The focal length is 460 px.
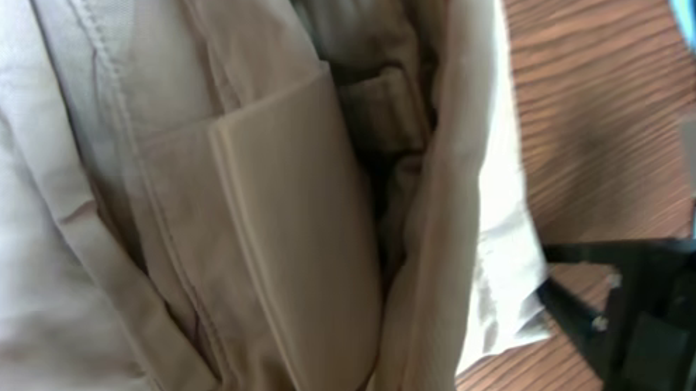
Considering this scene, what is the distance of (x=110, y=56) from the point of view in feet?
0.584

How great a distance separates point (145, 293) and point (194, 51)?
102 mm

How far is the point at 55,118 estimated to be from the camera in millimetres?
179

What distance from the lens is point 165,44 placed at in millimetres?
182

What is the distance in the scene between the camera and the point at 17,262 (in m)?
0.185

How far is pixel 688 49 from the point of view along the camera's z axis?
26.5cm

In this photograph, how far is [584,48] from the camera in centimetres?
24.2

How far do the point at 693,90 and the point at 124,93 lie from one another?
0.318 metres

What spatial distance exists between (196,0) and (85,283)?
0.122 metres

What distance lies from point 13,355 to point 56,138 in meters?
0.089

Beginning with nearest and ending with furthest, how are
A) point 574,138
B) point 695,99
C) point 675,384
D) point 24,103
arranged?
point 675,384 < point 24,103 < point 574,138 < point 695,99

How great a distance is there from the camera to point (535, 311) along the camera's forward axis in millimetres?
239

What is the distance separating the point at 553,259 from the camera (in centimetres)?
23.5

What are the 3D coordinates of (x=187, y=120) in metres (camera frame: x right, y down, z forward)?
(-0.064, -0.030, 0.189)

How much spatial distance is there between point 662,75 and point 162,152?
0.280 meters

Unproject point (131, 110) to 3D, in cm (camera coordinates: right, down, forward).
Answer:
(-8.4, -3.3, 18.3)

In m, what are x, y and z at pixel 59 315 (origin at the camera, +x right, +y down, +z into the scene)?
(-0.118, 0.049, 0.193)

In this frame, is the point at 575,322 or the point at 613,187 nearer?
the point at 575,322

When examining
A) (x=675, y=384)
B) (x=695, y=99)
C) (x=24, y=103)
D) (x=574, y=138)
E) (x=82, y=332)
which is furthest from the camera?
(x=695, y=99)

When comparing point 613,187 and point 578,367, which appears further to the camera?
point 578,367

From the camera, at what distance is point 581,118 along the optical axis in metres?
0.252

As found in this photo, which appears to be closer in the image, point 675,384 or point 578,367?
point 675,384

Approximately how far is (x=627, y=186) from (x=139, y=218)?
0.273m
